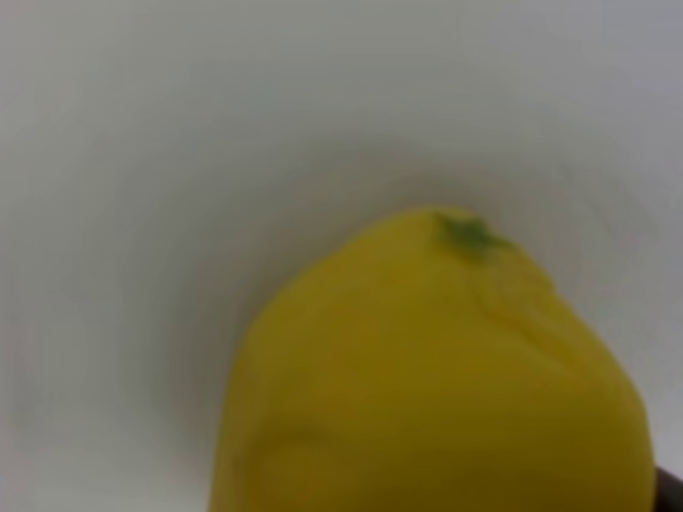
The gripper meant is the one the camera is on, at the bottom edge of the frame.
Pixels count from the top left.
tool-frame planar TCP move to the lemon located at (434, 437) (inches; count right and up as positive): (1, 1)
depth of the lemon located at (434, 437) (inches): 3
